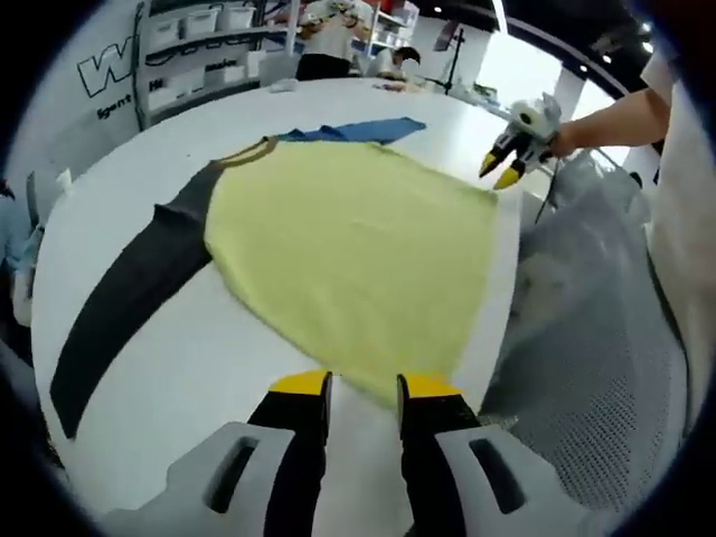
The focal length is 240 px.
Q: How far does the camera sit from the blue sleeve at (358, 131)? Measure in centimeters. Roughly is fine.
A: The depth is 45 centimeters.
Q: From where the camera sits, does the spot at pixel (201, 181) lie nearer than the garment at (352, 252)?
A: nope
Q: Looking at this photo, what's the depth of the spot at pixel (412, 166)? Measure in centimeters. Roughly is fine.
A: The spot at pixel (412, 166) sits about 37 centimeters away.
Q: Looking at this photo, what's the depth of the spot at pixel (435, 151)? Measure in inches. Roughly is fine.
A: Looks like 18 inches.
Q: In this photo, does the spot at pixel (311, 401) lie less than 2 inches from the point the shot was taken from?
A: nope
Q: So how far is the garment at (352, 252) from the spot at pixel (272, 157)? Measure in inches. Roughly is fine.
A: It's about 9 inches.
